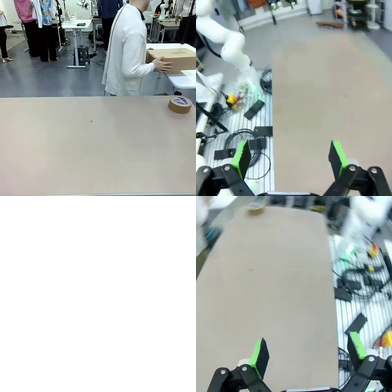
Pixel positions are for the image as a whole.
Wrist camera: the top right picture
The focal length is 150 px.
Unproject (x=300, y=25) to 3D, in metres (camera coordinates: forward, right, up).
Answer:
(3.331, 0.181, 1.788)

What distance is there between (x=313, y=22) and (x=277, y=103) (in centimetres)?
324.2

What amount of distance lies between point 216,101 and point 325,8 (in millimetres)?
4177

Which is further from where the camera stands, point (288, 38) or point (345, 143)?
point (288, 38)

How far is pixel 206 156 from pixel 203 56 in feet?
12.885

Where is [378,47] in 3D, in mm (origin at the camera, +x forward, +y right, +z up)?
(2278, 1547, 913)

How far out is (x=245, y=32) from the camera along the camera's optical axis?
385.0cm

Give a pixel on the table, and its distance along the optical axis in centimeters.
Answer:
[245,135], 81.2 centimeters

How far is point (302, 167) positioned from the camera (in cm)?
50.4

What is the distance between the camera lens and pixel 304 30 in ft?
10.158

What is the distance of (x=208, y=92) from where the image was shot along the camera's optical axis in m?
1.075

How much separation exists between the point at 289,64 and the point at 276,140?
51.0 centimetres

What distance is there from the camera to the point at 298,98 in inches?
28.33

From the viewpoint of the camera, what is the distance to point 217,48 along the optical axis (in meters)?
3.614

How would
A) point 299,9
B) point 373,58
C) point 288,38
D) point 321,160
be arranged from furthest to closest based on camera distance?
point 299,9, point 288,38, point 373,58, point 321,160

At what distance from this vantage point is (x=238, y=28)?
384.3cm

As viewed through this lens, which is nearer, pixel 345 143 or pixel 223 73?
pixel 345 143

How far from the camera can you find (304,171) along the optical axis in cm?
49.2
